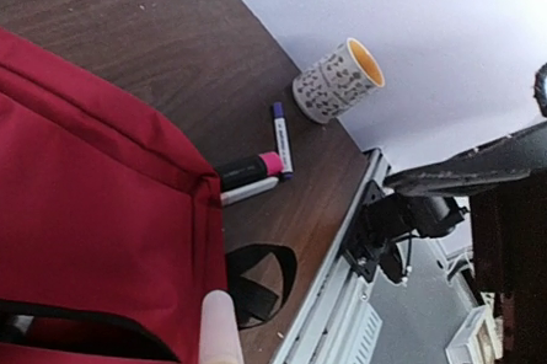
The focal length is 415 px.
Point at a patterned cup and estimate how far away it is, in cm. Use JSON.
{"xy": [337, 82], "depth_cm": 56.1}
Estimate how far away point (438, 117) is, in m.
0.664
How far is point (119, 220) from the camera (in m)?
0.276
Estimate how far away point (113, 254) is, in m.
0.260
